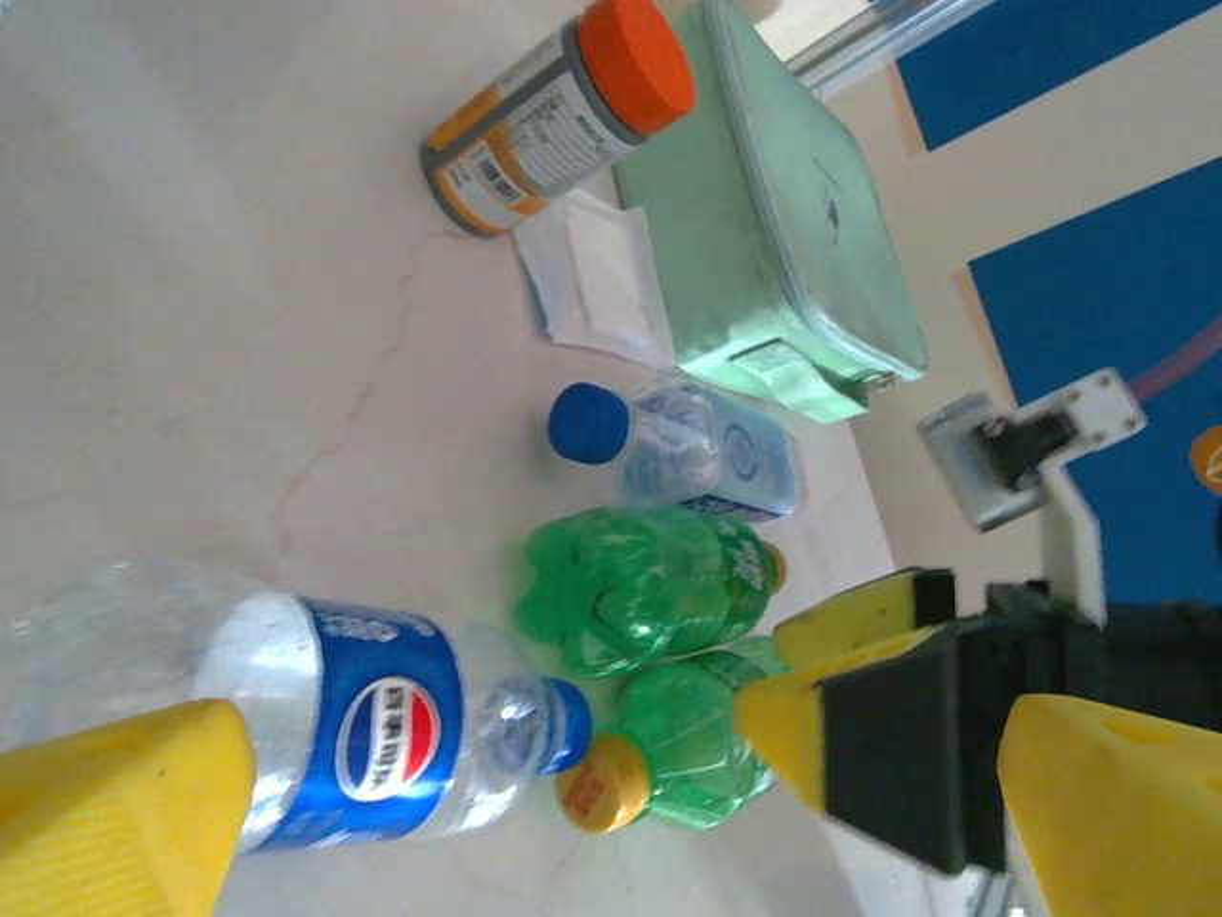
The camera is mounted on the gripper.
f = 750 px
### Cutting away the image from the bottom up, is the green bottle @ (x=634, y=587) gone before the orange-capped jar?
yes

### Counting pixel rows from the top of the image, which of the green bottle @ (x=634, y=587) or the orange-capped jar has the lower row index?
the orange-capped jar

